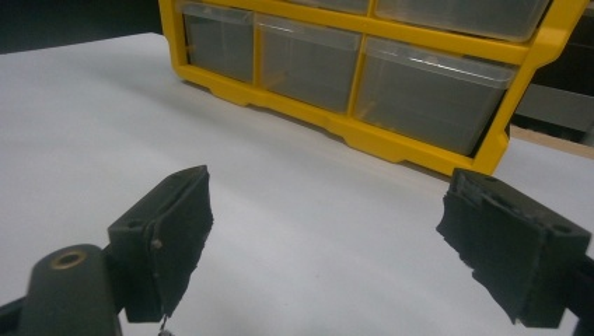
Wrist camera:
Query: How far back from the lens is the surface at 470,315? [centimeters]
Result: 17.1 centimeters.
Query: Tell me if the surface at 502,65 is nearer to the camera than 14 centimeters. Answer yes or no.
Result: no
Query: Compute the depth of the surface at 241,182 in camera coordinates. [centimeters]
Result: That's 25.2 centimeters.
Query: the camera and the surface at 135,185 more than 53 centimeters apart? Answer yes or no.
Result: no
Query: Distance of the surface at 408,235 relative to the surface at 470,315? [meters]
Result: Around 0.061 meters.
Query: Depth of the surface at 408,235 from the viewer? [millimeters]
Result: 218 millimeters, roughly.
